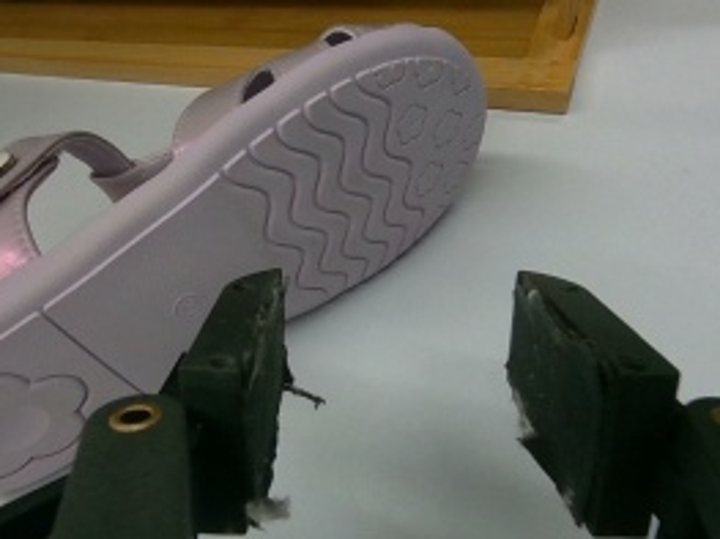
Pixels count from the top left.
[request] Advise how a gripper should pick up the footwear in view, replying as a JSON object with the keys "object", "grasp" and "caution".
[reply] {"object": "pale pink sandal", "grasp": "close the jaws across the edge of the sole near the toe end", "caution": "avoid pulling on the thin straps and lift slowly so it does not tip"}
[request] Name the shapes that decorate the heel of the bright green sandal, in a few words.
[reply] A flower, but the sandal is pale pink.
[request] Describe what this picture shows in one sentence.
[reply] A pale pink sandal lies on its side on a white surface, its patterned sole facing the camera, with a wooden object behind it and two dark gripper jaws in the foreground.
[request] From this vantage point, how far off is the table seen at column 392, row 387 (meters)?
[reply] About 0.158m from the camera.
